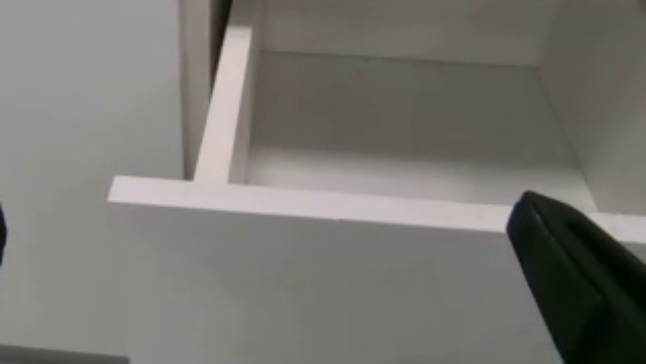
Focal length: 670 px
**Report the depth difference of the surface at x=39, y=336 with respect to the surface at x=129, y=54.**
By about 196 mm.

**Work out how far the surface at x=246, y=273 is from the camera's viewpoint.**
It's about 303 mm away.

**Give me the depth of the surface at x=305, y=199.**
Around 293 mm.

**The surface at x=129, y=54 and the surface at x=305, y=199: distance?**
It comes to 255 mm.

